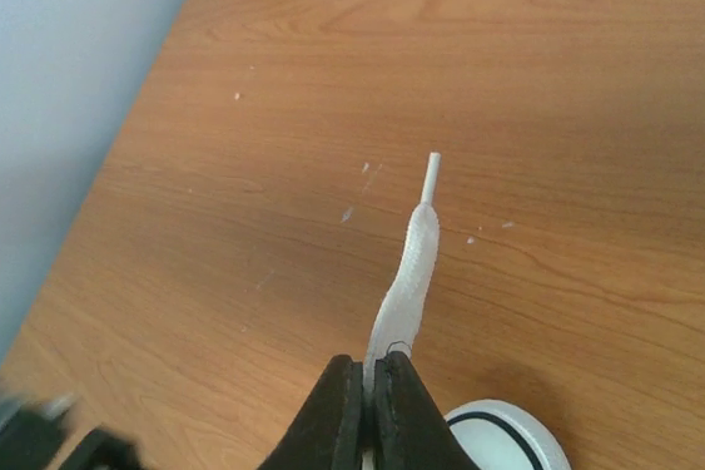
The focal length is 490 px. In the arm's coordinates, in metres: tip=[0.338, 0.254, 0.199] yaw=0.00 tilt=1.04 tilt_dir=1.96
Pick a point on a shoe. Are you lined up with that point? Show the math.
Shoe: pixel (521, 458)
Spot straight below the gripper: (581, 426)
Gap right in the picture ≈ -0.018 m
Gap up in the picture ≈ -0.014 m
Picture right, in the arm's axes = (cos(yaw), sin(yaw)) = (cos(0.00), sin(0.00)) = (1.000, 0.000)
Picture up, in the arm's axes = (-sin(yaw), cos(yaw)) = (0.000, 1.000)
Move = gap right × picture right + gap up × picture up = -0.018 × (1.000, 0.000) + (-0.014) × (0.000, 1.000) = (-0.018, -0.014) m
Goal = tip + move = (0.338, 0.254) + (-0.018, -0.014) = (0.320, 0.240) m
Length of the move = √((-0.018)² + (-0.014)²) = 0.023 m
Lined up (within 0.02 m)? 0.023 ≥ 0.02, so no
